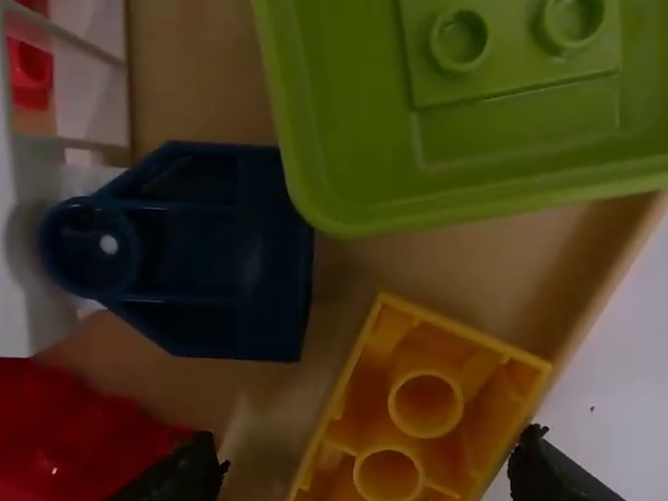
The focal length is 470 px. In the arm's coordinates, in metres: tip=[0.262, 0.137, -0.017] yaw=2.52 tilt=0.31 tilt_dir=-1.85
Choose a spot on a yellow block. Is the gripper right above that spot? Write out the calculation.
Yellow block: pixel (390, 471)
Where the gripper would land: (360, 459)
Error right in the picture ~ 0.006 m
Error up in the picture ~ 0.002 m
Picture right, in the arm's axes = (cos(yaw), sin(yaw)) = (cos(2.52), sin(2.52)) = (-0.813, 0.582)
Picture up, in the arm's axes = (-sin(yaw), cos(yaw)) = (-0.582, -0.813)
Move = error right * picture right + error up * picture up = 0.006 * (-0.813, 0.582) + 0.002 * (-0.582, -0.813) = (-0.006, 0.002) m
New position = tip + move = (0.262, 0.137) + (-0.006, 0.002) = (0.256, 0.139) m
Length of the move = sqrt((-0.006)**2 + 0.002**2) = 0.006 m
Lined up (within 0.02 m)? 0.006 < 0.02, so yes
